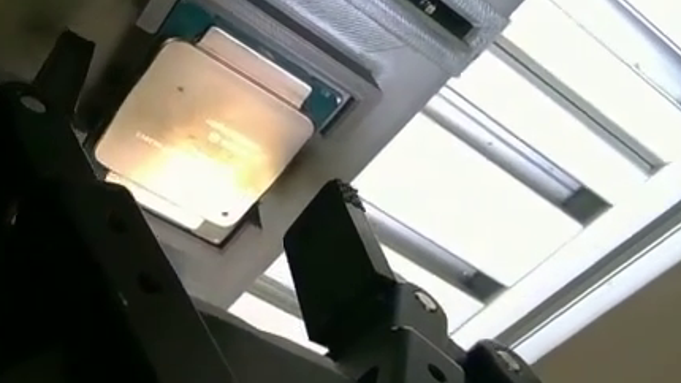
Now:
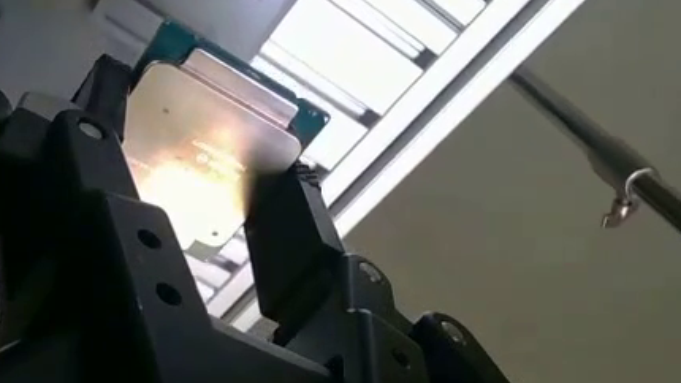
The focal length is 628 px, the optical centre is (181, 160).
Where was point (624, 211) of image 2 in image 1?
out of view
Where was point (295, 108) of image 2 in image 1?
moved
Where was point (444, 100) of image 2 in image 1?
[606, 262]
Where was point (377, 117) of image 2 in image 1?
[499, 285]
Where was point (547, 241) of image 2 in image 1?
hidden
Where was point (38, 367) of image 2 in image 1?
on the gripper
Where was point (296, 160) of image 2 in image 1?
moved
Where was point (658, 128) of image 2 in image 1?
out of view
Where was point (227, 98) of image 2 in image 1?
moved
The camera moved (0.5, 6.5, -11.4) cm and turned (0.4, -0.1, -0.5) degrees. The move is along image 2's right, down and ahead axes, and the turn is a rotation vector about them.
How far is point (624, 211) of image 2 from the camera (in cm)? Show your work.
Match in image 1: out of view, so can't triangulate
Depth ≈ 45.8 cm
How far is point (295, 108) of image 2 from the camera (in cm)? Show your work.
Match in image 1: it moved, so can't triangulate
Depth ≈ 14.0 cm
